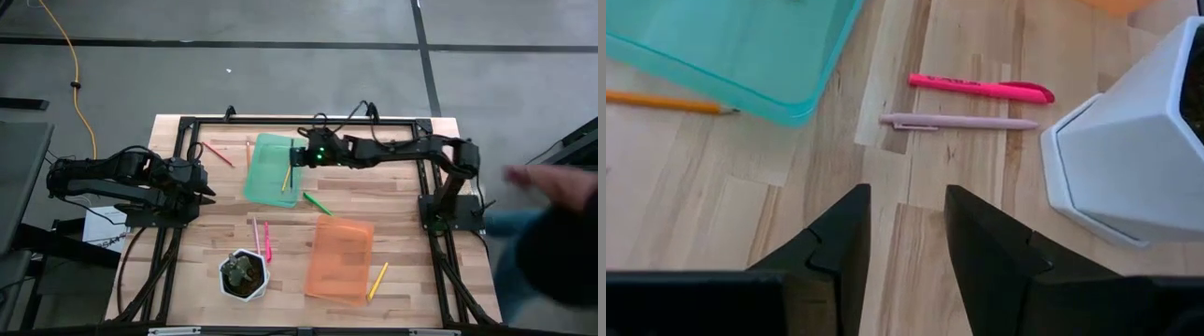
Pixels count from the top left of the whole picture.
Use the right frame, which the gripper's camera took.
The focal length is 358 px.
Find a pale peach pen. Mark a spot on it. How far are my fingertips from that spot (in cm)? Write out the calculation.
Where the fingertips would meet: at (914, 203), depth ≈ 11.0 cm
Pale peach pen: at (959, 123), depth ≈ 31.1 cm
Forward = object depth − fingertip depth = 31.1 − 11.0 = 20.1 cm
Right of the fingertips ≈ 5.8 cm
Down from the fingertips ≈ -3.5 cm
Straight-line distance = √(forward² + right² + down²) = √(20.1² + 5.8² + (-3.5)²) = 21.2 cm
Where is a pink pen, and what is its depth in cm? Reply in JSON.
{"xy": [981, 87], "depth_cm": 31.9}
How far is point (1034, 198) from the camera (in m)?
0.31
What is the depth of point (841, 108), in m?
0.30
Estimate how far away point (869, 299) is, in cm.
26.3
